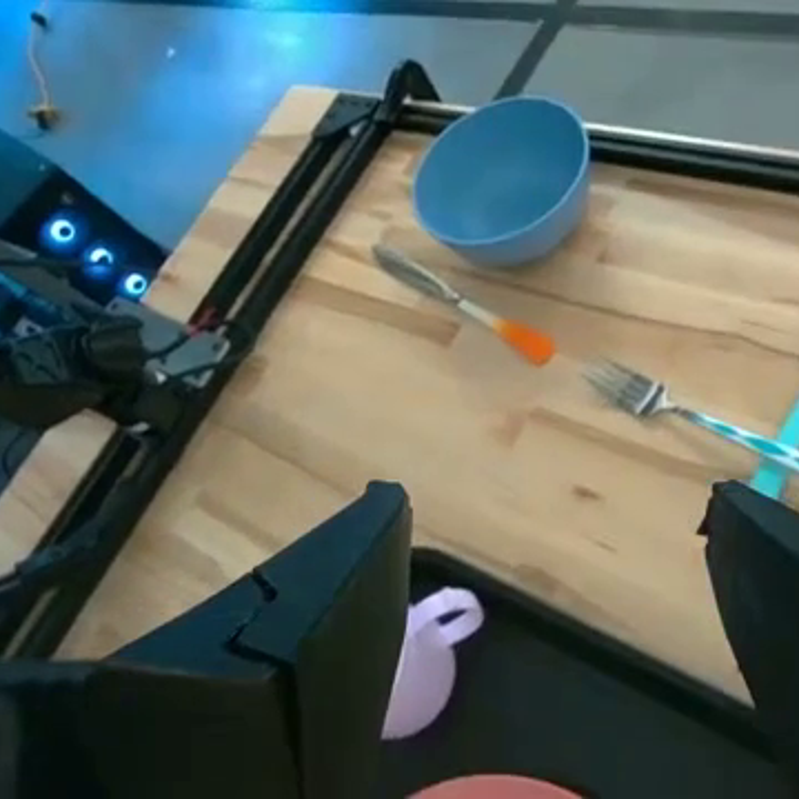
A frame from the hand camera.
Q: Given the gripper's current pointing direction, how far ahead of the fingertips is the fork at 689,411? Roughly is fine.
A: 37 cm
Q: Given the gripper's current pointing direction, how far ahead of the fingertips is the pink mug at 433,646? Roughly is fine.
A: 25 cm
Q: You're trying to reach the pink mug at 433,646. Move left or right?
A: Left
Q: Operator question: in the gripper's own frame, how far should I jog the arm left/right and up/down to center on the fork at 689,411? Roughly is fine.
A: Right 11 cm, down 13 cm
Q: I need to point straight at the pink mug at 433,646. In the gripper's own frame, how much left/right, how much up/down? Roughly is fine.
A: Left 6 cm, down 23 cm
